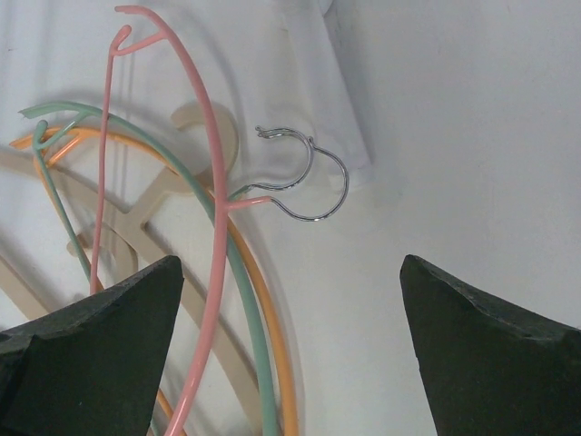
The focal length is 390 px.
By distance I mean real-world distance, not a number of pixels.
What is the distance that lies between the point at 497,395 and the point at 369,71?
264 mm

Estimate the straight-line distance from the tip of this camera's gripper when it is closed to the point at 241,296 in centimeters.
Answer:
13.2

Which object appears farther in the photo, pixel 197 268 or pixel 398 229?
pixel 197 268

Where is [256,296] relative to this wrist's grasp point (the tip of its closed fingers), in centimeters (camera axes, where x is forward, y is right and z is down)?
(12.8, -2.4, 3.9)

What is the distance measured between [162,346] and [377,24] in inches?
11.22

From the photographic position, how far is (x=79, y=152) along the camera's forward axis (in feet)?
1.163

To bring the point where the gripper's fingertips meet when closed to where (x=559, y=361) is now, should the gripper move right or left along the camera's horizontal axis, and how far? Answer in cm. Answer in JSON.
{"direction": "right", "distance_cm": 4.2}

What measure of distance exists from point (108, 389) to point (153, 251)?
0.742 ft

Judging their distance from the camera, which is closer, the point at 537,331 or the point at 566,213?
the point at 537,331

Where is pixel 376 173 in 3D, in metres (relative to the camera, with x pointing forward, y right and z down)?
(0.276, 0.061, -0.031)

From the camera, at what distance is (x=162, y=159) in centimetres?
31.7

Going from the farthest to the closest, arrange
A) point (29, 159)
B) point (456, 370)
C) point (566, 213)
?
1. point (29, 159)
2. point (566, 213)
3. point (456, 370)

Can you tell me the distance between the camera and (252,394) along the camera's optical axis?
0.851 feet

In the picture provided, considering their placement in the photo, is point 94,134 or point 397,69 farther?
point 94,134

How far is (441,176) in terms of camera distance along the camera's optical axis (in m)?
0.263

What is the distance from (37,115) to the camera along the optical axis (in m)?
0.373

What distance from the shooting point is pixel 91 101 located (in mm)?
369

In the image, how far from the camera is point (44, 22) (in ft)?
1.364

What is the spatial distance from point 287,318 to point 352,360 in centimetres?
5.1

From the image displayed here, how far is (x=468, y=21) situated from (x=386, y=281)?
201mm

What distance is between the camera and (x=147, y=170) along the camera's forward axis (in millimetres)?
332

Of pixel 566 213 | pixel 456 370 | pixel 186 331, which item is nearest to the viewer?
pixel 456 370

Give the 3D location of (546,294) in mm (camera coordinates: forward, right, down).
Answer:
(230, 153, 46)

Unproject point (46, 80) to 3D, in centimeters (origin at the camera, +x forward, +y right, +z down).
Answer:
(39.2, -24.5, -13.8)

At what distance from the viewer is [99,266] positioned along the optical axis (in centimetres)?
31.8

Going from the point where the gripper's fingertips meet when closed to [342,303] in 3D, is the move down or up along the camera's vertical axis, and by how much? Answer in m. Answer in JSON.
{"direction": "down", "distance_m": 0.040}

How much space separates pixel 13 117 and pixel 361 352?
400mm
